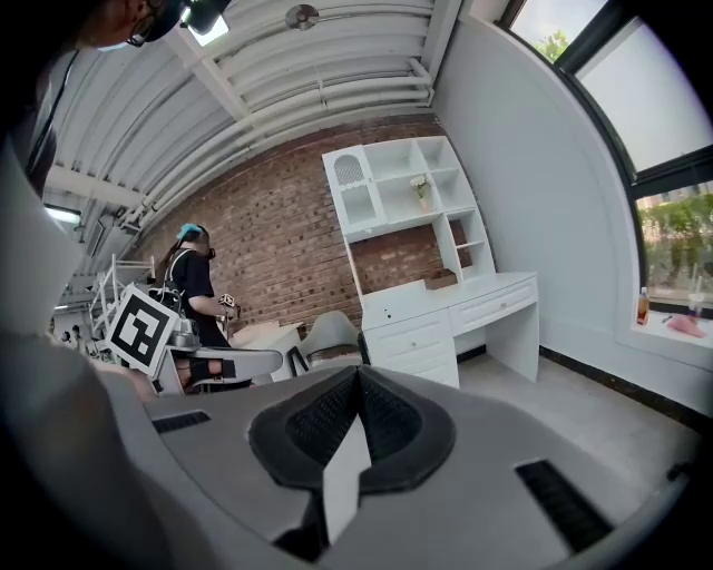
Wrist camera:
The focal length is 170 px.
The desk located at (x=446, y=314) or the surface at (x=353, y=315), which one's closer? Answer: the desk located at (x=446, y=314)
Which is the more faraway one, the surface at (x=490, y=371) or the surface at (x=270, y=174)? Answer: the surface at (x=270, y=174)
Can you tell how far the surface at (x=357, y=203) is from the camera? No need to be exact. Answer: 118 centimetres
